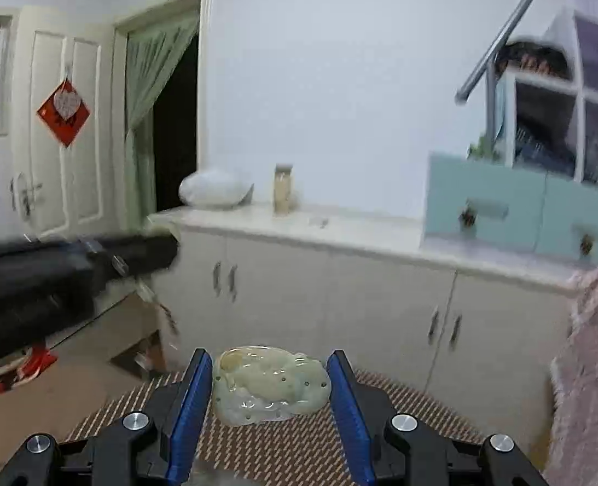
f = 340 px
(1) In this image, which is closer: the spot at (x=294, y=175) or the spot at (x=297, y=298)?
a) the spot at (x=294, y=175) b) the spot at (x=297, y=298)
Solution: b
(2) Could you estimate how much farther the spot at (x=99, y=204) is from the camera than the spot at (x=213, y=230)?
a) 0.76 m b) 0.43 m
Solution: a
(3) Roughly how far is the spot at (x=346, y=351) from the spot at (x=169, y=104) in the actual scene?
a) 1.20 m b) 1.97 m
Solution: b
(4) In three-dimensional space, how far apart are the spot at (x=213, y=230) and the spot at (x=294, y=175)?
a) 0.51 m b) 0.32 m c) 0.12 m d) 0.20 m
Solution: a
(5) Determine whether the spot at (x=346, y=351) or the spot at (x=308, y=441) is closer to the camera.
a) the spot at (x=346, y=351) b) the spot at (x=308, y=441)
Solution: b
